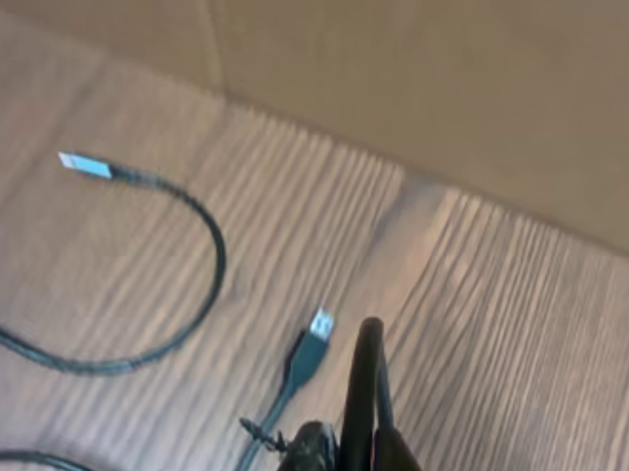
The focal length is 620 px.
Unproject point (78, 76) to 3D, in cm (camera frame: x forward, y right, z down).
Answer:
(40.5, -14.9, -10.1)

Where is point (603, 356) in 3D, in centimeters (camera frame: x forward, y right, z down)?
(33.7, 16.4, 6.9)

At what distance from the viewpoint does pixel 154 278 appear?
1.152 ft

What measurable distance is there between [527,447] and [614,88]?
18.7 centimetres

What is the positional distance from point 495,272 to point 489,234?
0.024 meters

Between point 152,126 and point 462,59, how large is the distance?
20.2cm

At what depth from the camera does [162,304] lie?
34.5 cm

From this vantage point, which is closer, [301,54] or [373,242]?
[301,54]

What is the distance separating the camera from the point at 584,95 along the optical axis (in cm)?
26.9

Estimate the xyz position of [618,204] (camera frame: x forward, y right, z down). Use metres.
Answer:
(0.323, 0.166, -0.017)

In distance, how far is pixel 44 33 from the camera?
0.418 meters

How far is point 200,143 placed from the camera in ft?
1.271

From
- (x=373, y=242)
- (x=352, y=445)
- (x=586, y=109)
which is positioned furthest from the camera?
(x=373, y=242)

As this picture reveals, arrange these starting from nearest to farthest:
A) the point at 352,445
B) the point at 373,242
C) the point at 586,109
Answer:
the point at 352,445
the point at 586,109
the point at 373,242

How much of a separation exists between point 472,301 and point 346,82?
14.2 centimetres

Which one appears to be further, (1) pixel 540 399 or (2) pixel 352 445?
(1) pixel 540 399

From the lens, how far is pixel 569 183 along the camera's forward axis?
32.6 cm

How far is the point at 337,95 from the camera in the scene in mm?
349

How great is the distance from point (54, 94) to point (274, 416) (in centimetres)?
24.4

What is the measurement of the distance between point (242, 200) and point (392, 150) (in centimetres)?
9.5

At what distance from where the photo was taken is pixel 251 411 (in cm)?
32.3

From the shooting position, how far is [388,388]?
32.4 centimetres

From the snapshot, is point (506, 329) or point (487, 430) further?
point (506, 329)
